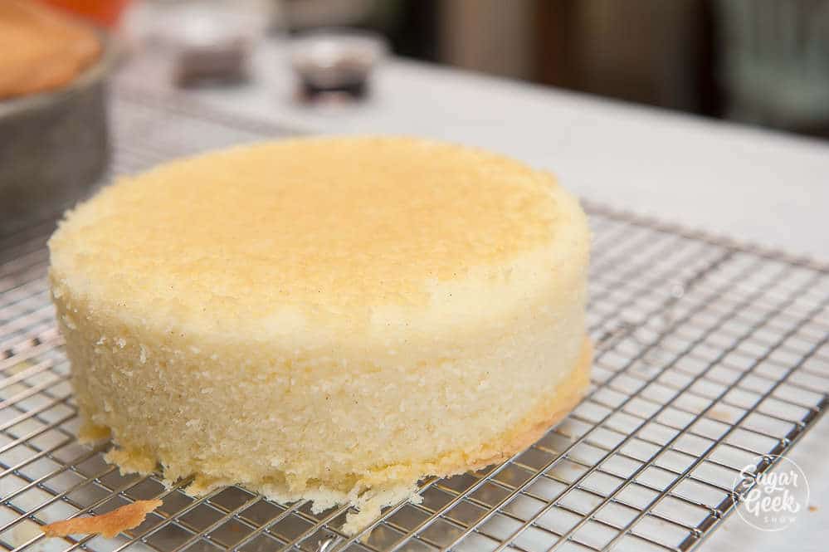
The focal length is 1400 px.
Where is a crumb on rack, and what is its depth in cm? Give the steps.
Position in the image: (104, 521)
Edges: (46, 534), (161, 504)
Apparent span = sqrt((161 - 46)^2 + (534 - 504)^2) = 119 px
Real span: about 3.8 cm
Depth = focal length * real span / apparent span = 1400 * 3.8 / 119 = 44.7 cm
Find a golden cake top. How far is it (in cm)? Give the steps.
Position in the image: (311, 224)
Edges: (50, 245), (577, 207)
Apparent span = sqrt((577 - 50)^2 + (245 - 207)^2) = 528 px
Real span: about 19.3 cm
Depth = focal length * real span / apparent span = 1400 * 19.3 / 528 = 51.2 cm
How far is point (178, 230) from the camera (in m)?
0.506
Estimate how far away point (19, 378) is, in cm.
52.5
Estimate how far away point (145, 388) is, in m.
0.470
